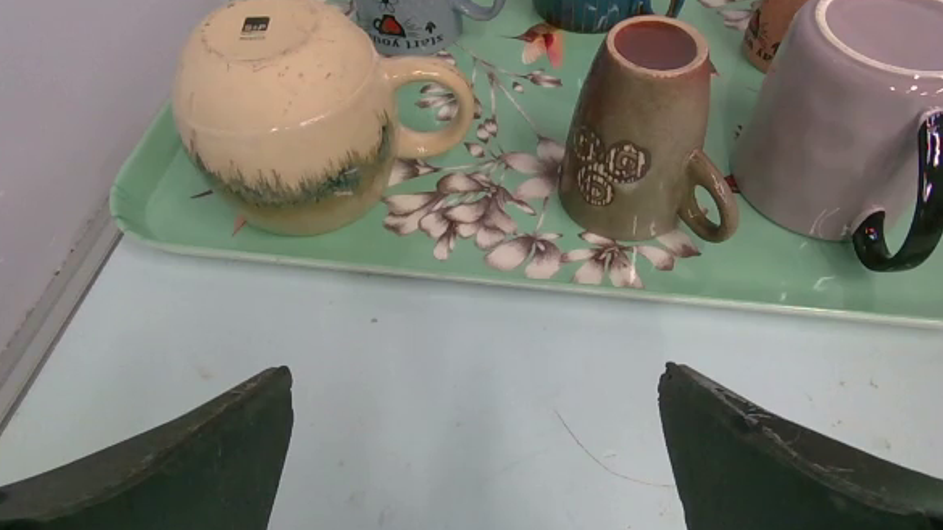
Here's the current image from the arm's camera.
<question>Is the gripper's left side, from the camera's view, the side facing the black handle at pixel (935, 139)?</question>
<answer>No.</answer>
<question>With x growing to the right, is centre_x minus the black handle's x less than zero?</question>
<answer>Yes.</answer>
